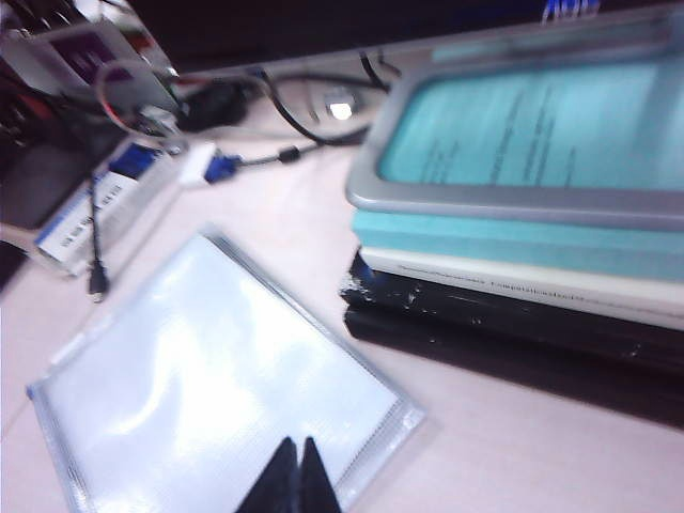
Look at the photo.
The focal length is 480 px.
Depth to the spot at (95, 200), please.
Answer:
Its depth is about 625 millimetres.
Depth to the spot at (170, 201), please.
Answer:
Its depth is about 599 millimetres.
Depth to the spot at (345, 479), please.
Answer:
Its depth is about 313 millimetres.
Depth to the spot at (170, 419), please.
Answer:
Its depth is about 398 millimetres.
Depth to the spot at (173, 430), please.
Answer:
Its depth is about 391 millimetres.
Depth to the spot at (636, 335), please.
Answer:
Its depth is about 252 millimetres.
